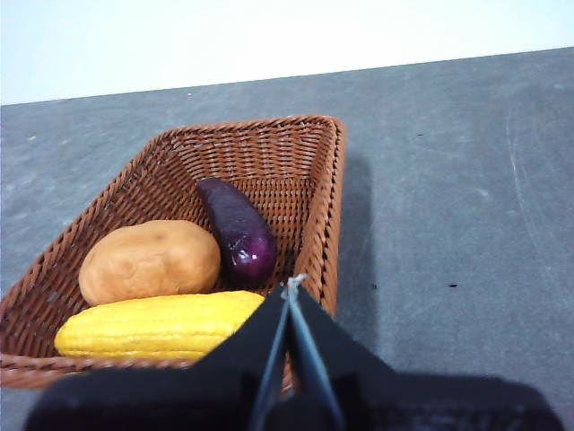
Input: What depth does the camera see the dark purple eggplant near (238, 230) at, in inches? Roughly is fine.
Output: 11 inches.
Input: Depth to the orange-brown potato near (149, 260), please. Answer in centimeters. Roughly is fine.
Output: The camera is 24 centimeters from the orange-brown potato near (149, 260).
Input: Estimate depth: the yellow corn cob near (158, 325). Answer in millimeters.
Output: It's 219 millimeters away.
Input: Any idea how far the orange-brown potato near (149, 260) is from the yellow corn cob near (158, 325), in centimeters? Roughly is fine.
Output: Somewhere around 4 centimeters.
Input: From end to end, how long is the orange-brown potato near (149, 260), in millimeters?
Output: I make the orange-brown potato near (149, 260) about 88 millimeters.
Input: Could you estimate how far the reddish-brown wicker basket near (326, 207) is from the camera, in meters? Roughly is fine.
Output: The camera is 0.27 meters from the reddish-brown wicker basket near (326, 207).
